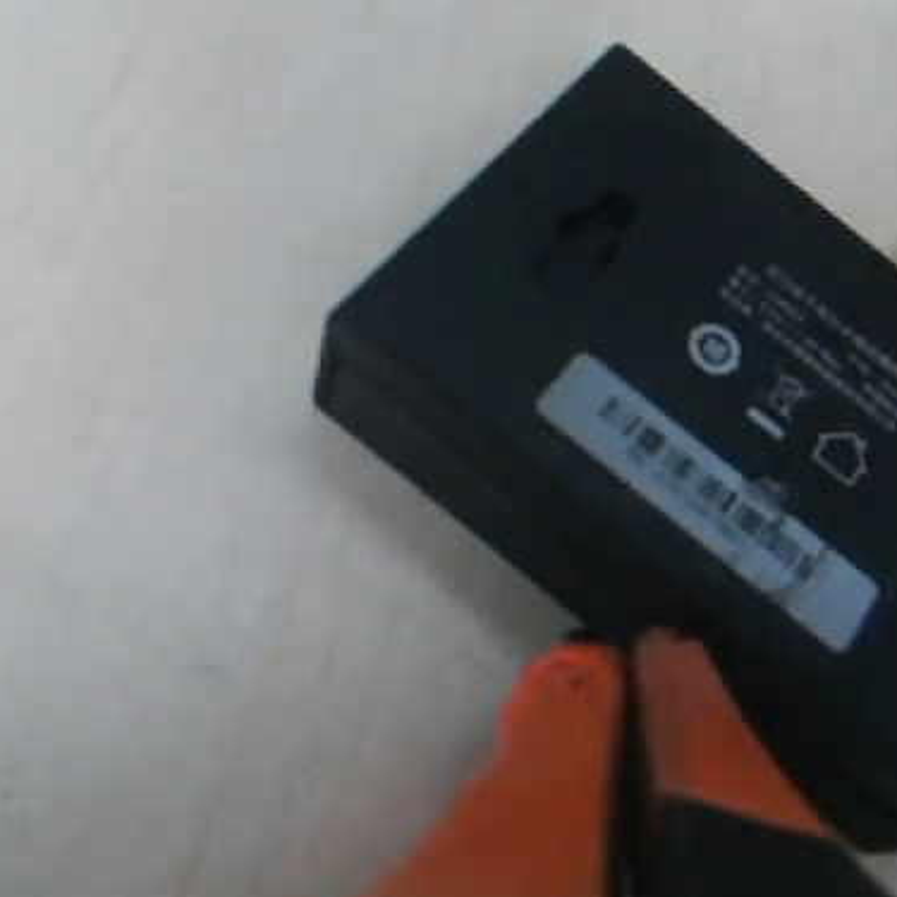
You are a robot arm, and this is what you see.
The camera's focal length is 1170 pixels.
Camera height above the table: 13.2 centimetres
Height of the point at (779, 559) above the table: 2.9 centimetres
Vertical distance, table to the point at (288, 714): 0.0 centimetres
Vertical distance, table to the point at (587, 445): 2.9 centimetres
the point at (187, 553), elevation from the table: 0.0 centimetres
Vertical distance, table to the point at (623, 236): 3.0 centimetres
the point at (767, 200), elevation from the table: 3.0 centimetres
